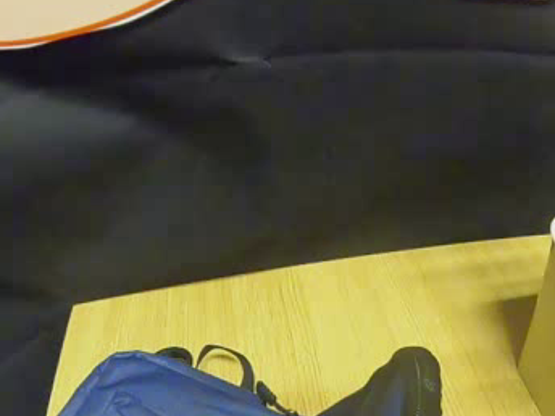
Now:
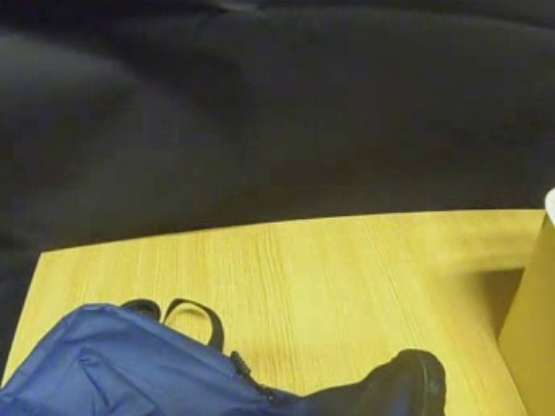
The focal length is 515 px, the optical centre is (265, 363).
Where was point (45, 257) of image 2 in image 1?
[78, 309]
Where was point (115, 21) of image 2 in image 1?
[129, 77]
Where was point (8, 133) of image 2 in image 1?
[36, 189]
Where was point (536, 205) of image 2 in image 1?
[544, 231]
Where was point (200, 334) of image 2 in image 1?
[231, 376]
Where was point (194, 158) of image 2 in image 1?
[214, 208]
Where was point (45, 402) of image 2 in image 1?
out of view
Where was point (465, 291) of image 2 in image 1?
[483, 320]
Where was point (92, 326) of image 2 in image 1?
[125, 371]
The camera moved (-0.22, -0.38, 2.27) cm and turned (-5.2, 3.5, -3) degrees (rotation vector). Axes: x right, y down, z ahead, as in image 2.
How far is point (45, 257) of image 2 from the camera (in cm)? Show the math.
In image 1: (78, 309)
Lens distortion: too large to triangulate
Estimated depth: about 59.9 cm
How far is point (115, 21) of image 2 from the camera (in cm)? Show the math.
In image 1: (129, 77)
Lens distortion: too large to triangulate
Estimated depth: about 32.1 cm
